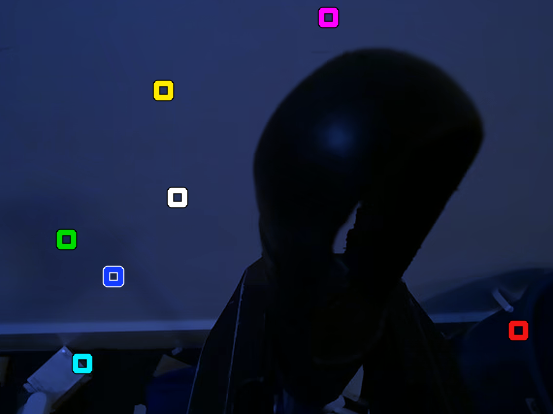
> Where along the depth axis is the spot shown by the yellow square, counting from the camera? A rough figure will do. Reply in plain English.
Depth: 0.25 m.
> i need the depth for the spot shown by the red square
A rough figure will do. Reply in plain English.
It's about 0.46 m away.
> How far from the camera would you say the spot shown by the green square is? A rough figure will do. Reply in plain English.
Its depth is about 0.40 m.
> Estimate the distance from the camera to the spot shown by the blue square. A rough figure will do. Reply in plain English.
The camera is 0.48 m from the spot shown by the blue square.
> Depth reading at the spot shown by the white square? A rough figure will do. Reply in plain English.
0.35 m, roughly.
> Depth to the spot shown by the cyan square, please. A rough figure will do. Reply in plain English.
That's 0.64 m.
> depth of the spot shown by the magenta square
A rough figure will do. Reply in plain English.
Roughly 0.21 m.
